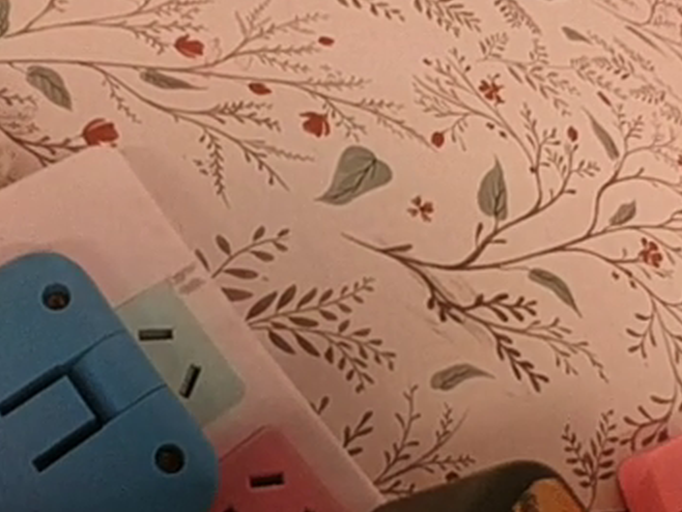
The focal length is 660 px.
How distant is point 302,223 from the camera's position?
215 millimetres

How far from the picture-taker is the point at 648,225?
29.4cm

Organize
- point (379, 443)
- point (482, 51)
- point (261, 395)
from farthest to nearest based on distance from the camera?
1. point (482, 51)
2. point (379, 443)
3. point (261, 395)

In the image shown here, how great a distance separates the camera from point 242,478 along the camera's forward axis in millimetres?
138

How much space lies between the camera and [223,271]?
7.70 inches

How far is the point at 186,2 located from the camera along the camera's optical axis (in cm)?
24.3

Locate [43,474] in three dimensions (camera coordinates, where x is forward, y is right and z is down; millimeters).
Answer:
(108, -55, 38)

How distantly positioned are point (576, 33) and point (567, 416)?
23.9cm

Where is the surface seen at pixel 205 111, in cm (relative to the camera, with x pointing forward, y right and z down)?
(22.1, -4.7, -5.0)

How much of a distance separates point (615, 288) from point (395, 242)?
0.105 meters

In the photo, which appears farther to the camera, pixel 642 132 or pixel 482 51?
pixel 642 132

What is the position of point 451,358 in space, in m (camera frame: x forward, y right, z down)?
(0.212, 0.036, 0.033)

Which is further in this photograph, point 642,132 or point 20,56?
point 642,132

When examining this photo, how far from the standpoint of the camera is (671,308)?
272mm

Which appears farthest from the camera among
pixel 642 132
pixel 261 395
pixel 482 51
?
pixel 642 132

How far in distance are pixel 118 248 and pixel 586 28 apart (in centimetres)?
32.1

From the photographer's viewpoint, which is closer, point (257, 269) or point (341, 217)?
point (257, 269)

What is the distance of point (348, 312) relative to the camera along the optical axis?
206 mm

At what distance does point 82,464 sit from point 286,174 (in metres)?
0.131

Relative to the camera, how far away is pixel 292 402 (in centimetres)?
15.1

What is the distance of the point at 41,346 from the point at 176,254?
0.153 ft

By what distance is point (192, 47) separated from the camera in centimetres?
23.4
